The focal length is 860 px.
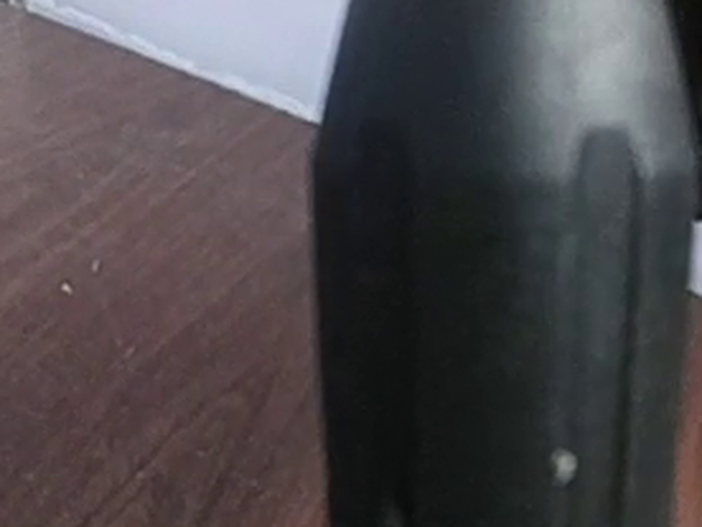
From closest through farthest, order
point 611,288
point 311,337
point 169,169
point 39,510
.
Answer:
point 611,288 < point 39,510 < point 311,337 < point 169,169

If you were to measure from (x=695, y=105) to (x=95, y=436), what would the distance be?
0.933 ft

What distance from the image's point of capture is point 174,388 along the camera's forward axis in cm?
36.9

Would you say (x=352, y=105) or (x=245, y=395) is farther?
(x=245, y=395)

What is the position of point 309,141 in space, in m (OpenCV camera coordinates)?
(-0.029, -0.082, 0.576)

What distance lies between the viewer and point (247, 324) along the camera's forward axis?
0.415 m

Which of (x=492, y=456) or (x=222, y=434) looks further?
(x=222, y=434)

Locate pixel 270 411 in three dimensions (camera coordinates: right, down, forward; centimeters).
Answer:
(-3.6, 6.4, 37.0)

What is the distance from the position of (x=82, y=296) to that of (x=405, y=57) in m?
0.384

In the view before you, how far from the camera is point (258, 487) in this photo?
334mm

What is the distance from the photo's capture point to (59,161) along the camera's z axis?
496mm

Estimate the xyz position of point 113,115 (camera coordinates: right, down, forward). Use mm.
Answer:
(-159, -98, 552)

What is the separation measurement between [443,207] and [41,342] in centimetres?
36.3

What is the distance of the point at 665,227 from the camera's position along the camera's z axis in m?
0.046

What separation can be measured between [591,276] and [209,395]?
0.338 metres

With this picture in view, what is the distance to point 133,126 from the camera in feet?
1.792

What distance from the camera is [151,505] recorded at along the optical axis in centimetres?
31.6

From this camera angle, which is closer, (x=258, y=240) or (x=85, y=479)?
(x=85, y=479)

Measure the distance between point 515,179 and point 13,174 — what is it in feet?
1.581

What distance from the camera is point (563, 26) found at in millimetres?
43

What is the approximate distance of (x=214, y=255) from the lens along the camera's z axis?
45.1 centimetres

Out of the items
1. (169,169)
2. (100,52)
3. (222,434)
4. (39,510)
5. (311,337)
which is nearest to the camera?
(39,510)
